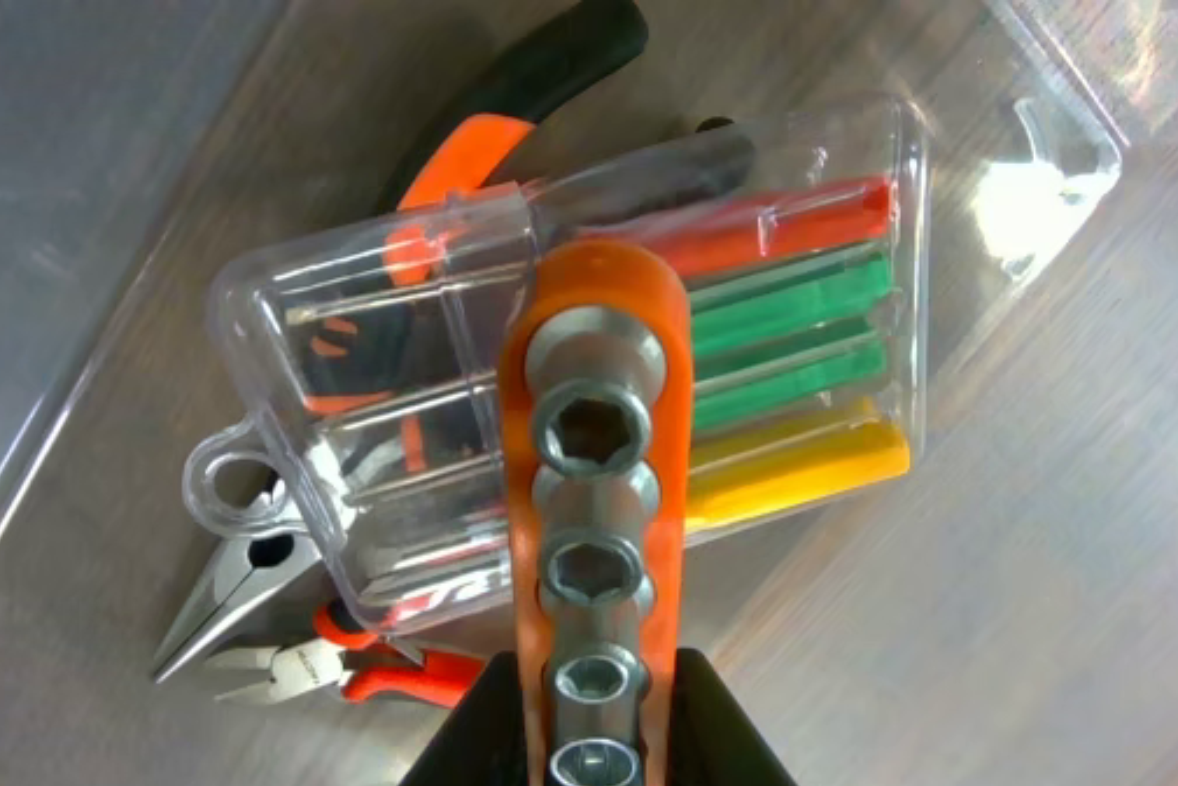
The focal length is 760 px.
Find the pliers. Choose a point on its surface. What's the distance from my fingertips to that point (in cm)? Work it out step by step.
Where the fingertips would meet: at (596, 690), depth: about 9.5 cm
Pliers: at (376, 665), depth: about 17.0 cm
Forward = object depth - fingertip depth = 17.0 - 9.5 = 7.5 cm
Right of the fingertips: about -5.0 cm
Down from the fingertips: about 2.1 cm
Total distance = sqrt(forward^2 + right^2 + down^2) = sqrt(7.5^2 + (-5.0)^2 + 2.1^2) = 9.3 cm
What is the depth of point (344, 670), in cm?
16.9
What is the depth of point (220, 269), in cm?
14.1
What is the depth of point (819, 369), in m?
0.138
